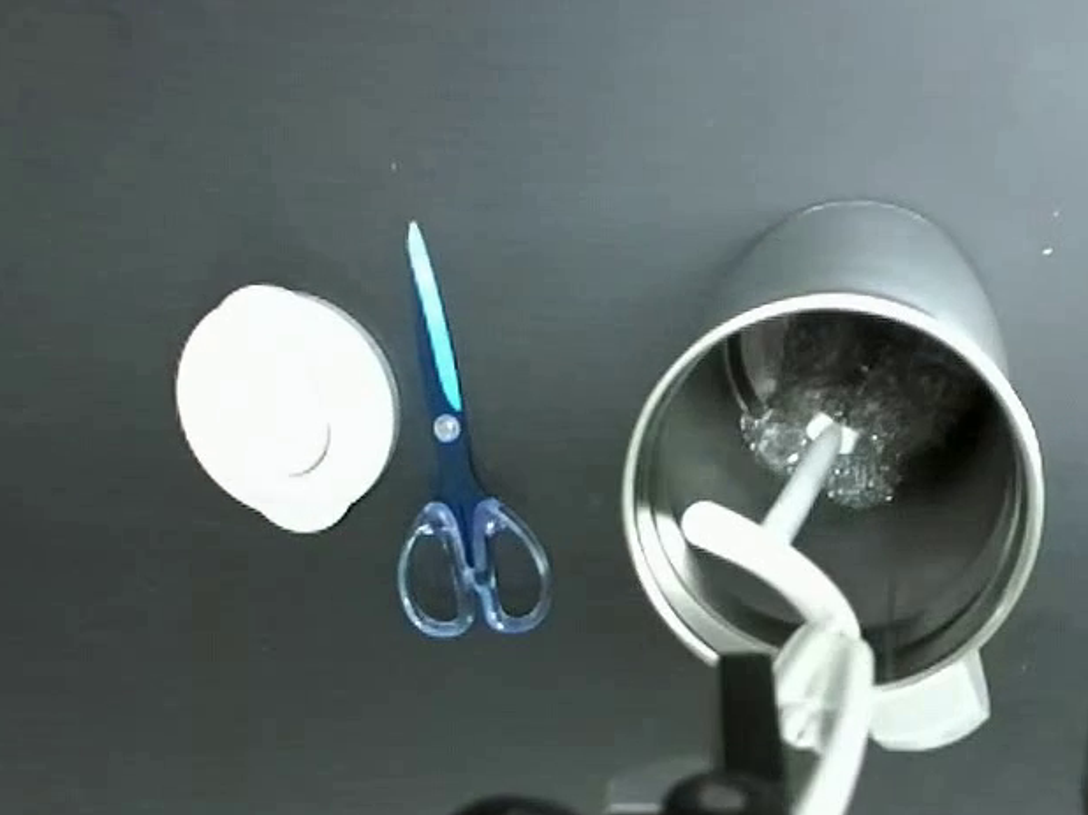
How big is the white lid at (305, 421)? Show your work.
Physical span ≈ 8.8 cm
Opposite edges: (202, 318), (370, 486)
Span in pixels = √((370 - 202)² + (486 - 318)²) = 238 px
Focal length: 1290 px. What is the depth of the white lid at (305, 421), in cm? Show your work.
Distance = focal length · physical span / span in pixels = 1290 · 8.8 / 238 = 47.7 cm
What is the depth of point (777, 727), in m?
0.144
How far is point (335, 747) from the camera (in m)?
0.560
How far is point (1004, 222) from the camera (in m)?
0.451
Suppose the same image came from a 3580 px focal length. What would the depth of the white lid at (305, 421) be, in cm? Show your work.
Distance = focal length · physical span / span in pixels = 3580 · 8.8 / 238 = 132.4 cm
